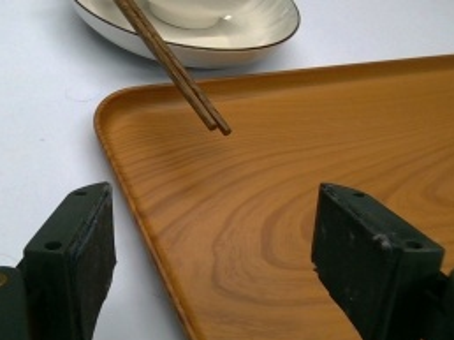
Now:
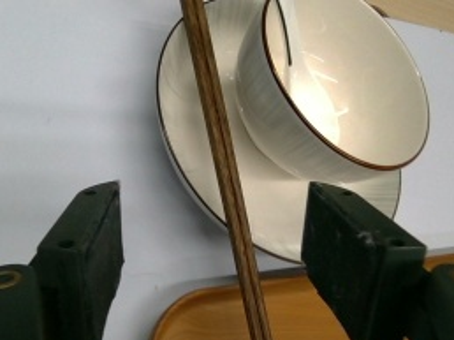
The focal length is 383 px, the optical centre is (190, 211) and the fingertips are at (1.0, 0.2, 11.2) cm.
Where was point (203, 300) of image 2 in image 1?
[139, 101]
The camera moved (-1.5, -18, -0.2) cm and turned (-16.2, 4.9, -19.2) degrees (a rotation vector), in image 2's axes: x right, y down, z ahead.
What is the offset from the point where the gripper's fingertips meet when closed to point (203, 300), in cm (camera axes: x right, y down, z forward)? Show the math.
In image 1: (139, 101)
Lens distortion: small
Without the rotation = (139, 101) rotated by (16.2, -4.9, 19.2) degrees = (161, -50)
Disparity in y = -50 - 300 = -350 px
Pixels from centre = -50 - 211 = -261 px
Depth = (focal length · move down - pixels from centre · move ahead) / disparity = (383 · (-18) - (-261) · (-0.2)) / (-350) = (-6894 - 52.2) / (-350) = -6946.2 / (-350) = 19.8 cm
Right of the camera = (x - centre x) · depth / focal length = (203 - 190) · 19.8 / 383 = 0.7 cm
Down from the camera = (y - centre y) · depth / focal length = (300 - 211) · 19.8 / 383 = 4.6 cm
From the fingertips = (right, down, depth) - fingertips = (0.7, 4.6, 19.8) - (1.0, 0.2, 11.2) = (-0.3, 4.4, 8.6) cm
Between the fingers? no
